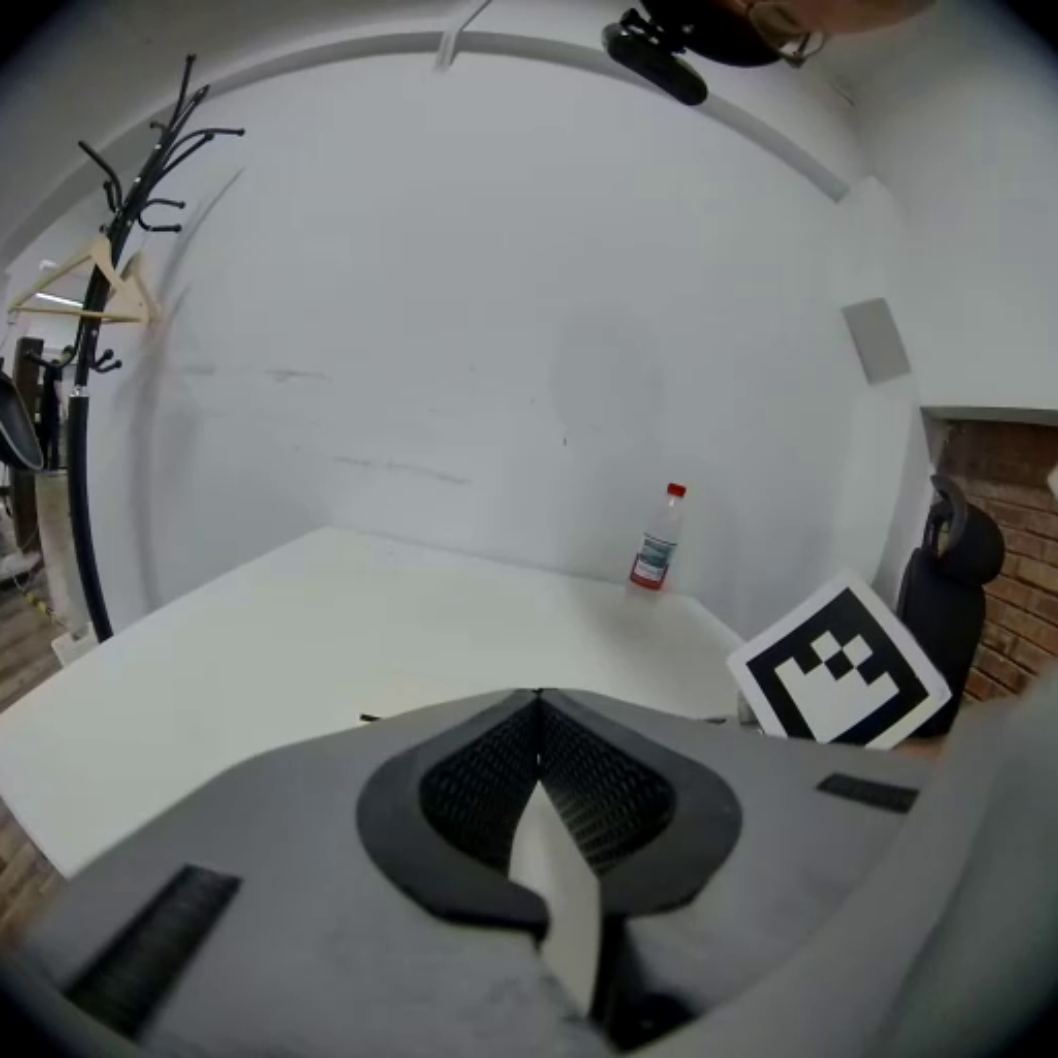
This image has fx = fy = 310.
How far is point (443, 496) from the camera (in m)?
0.59
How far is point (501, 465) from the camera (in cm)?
59.3
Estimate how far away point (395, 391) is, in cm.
54.5
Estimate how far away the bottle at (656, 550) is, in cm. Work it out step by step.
Actual size ~ 19.6 cm
Opposite edges: (643, 588), (679, 487)
Size in the image = sqrt((679 - 643)**2 + (588 - 487)**2) = 107 px
Depth = focal length * actual size / size in the image = 310 * 19.6 / 107 = 56.8 cm
